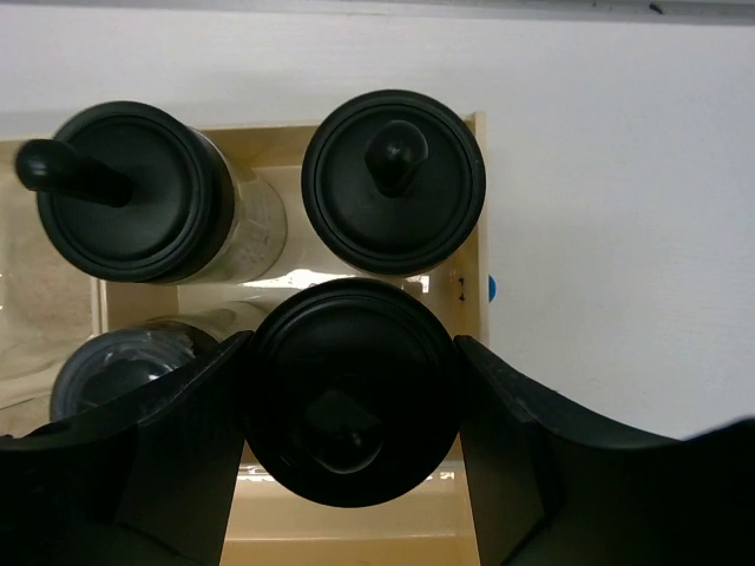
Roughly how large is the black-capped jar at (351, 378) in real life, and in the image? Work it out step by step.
Real span: about 6.0 cm
Endpoints: (351, 278), (351, 507)
Apparent span = 507 - 278 = 229 px
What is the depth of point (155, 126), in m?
0.155
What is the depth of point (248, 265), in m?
0.228
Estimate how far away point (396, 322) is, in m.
0.119
